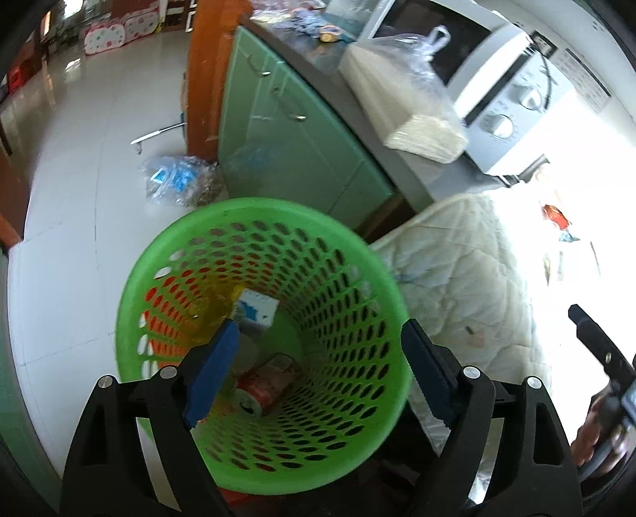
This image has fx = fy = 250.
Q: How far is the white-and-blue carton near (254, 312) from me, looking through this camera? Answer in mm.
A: Roughly 308 millimetres from the viewpoint.
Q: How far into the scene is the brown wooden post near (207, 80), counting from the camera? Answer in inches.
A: It's roughly 25.3 inches from the lens.
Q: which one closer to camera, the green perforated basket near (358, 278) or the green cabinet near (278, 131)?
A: The closer one is the green perforated basket.
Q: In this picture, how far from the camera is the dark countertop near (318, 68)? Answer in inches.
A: Around 12.6 inches.
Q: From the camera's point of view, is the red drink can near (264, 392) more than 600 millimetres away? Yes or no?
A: no
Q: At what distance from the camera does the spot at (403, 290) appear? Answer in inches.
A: 11.5 inches or so.
